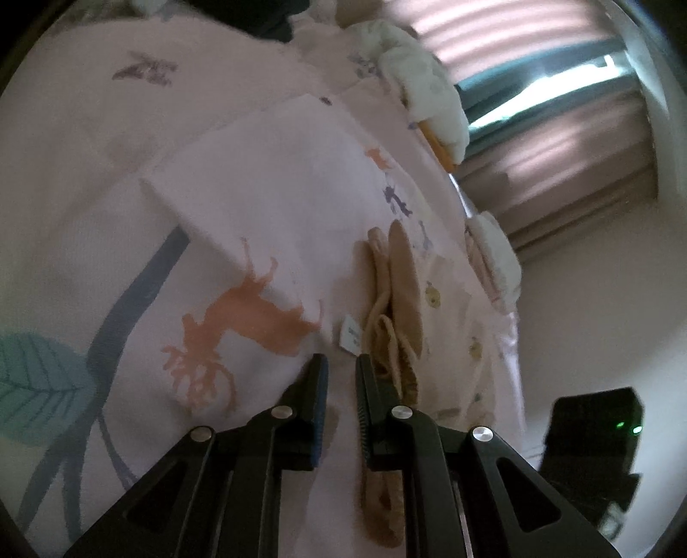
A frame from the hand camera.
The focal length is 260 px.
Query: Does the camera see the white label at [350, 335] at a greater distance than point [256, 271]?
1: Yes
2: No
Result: 1: Yes
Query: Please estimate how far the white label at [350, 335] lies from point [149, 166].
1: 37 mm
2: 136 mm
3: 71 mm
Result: 2: 136 mm
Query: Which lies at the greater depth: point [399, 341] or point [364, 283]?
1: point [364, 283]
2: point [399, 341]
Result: 1: point [364, 283]
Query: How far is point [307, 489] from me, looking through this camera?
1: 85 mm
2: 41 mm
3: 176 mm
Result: 1: 85 mm
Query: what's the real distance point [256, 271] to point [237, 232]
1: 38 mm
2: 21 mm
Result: 2: 21 mm
